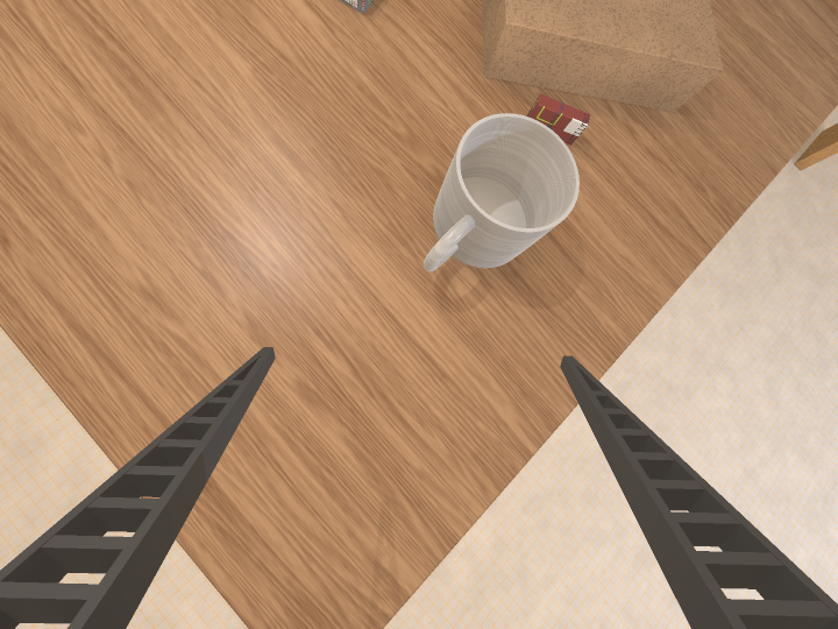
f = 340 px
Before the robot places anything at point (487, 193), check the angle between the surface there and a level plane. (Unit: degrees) 0
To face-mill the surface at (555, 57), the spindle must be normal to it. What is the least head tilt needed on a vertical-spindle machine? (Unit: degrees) 90
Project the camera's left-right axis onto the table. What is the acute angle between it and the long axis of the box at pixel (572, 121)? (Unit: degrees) 16
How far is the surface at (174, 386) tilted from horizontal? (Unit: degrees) 0
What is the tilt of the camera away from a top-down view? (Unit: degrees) 16
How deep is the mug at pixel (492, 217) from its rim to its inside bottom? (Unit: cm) 7.1
